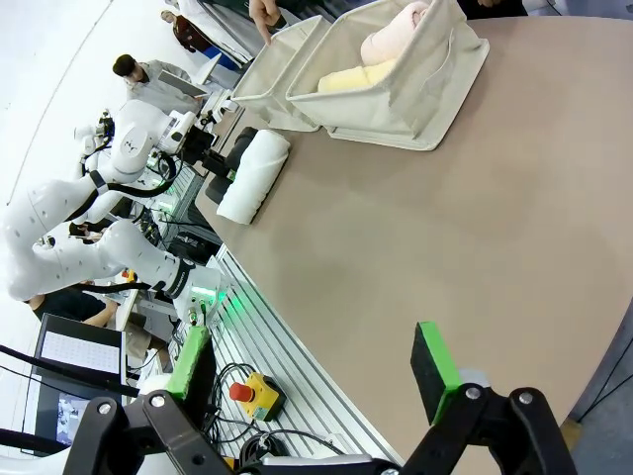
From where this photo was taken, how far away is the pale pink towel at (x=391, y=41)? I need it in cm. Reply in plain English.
The estimated depth of the pale pink towel at (x=391, y=41) from the camera is 47.3 cm.
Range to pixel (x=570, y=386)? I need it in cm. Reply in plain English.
In this image, the depth of pixel (x=570, y=386) is roughly 23.2 cm.
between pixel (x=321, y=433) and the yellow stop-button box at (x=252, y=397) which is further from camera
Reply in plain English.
Of pixel (x=321, y=433) and the yellow stop-button box at (x=252, y=397), the more distant from the viewpoint is the yellow stop-button box at (x=252, y=397).
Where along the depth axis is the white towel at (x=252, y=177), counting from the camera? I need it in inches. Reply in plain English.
Measured from the camera, the white towel at (x=252, y=177) is 28.8 in away.
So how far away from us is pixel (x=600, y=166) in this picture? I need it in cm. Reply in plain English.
Pixel (x=600, y=166) lies at roughly 27.1 cm from the camera.
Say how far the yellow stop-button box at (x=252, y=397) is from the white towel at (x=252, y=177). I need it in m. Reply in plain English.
Straight-line distance, the yellow stop-button box at (x=252, y=397) to the white towel at (x=252, y=177): 0.456 m.
